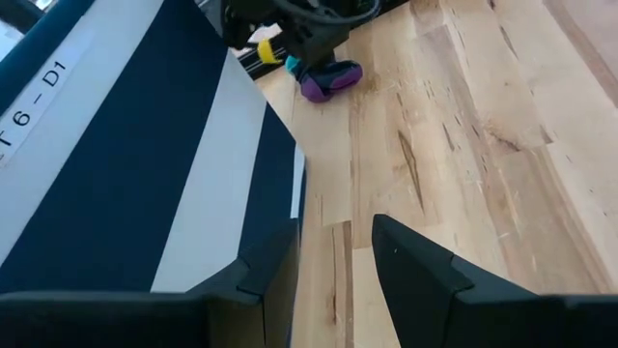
(1) Along the direction of approach, how far does the white tag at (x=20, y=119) lie ahead of the tips? Give it in millimetres. Number only.
Solution: 27
(2) For the fingers to point straight at the white tag, how much horizontal and vertical travel is needed? Give it in millimetres. Number only. Use signs: + is right and down.
Solution: (-126, -35)
